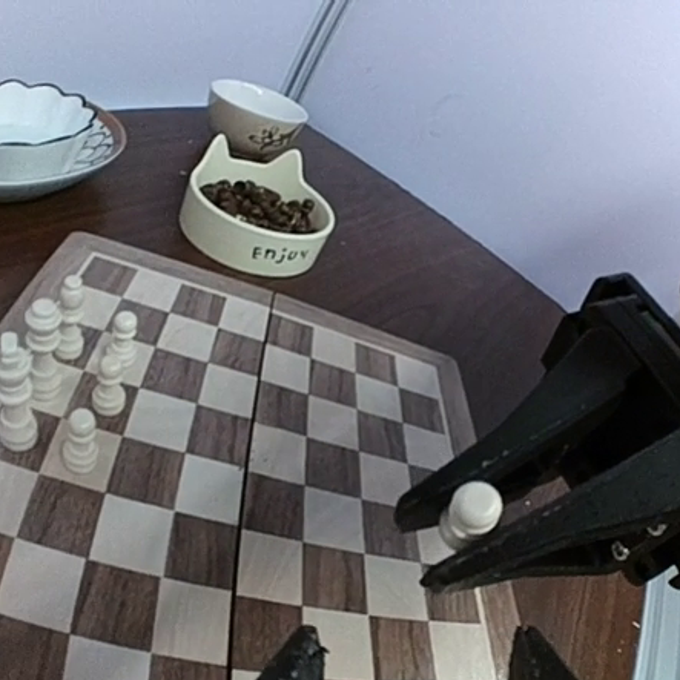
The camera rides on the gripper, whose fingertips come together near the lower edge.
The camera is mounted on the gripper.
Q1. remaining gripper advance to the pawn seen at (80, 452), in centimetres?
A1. 8.4 centimetres

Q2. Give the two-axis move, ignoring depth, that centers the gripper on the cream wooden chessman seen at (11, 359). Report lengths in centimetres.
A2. Left 14.1 centimetres; up 3.6 centimetres

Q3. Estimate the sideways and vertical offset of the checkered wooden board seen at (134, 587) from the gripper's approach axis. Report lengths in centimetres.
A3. Left 10.5 centimetres; down 4.9 centimetres

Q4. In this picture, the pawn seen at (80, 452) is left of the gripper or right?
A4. Left

